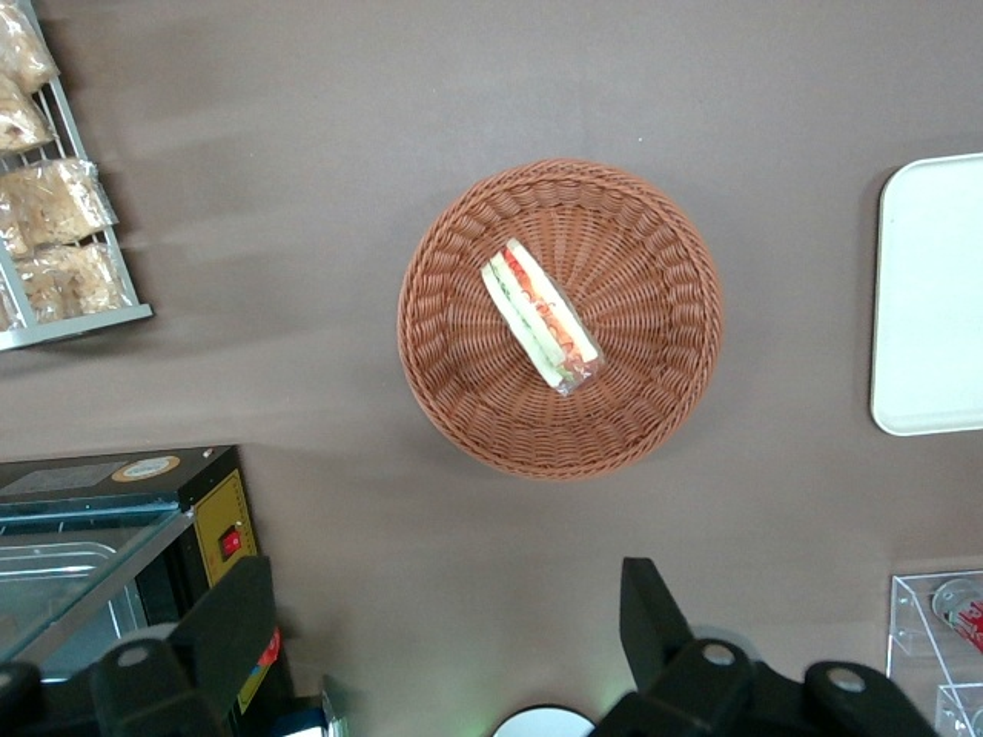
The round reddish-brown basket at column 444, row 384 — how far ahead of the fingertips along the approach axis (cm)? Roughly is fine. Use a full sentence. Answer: The along-axis distance from the fingertips to the round reddish-brown basket at column 444, row 384 works out to 43 cm.
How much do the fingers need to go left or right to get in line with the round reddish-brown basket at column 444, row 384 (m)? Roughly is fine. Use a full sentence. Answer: Taken left-right from the claw, the round reddish-brown basket at column 444, row 384 is located 0.04 m to the left.
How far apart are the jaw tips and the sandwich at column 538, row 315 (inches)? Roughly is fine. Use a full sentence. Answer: Measured from the fingertips, the sandwich at column 538, row 315 is 14 in away.
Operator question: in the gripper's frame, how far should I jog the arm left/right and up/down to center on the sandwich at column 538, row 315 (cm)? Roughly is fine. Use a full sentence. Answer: The sideways and vertical offset from the gripper's axis to the sandwich at column 538, row 315 is 5 cm to the right and 5 cm up.
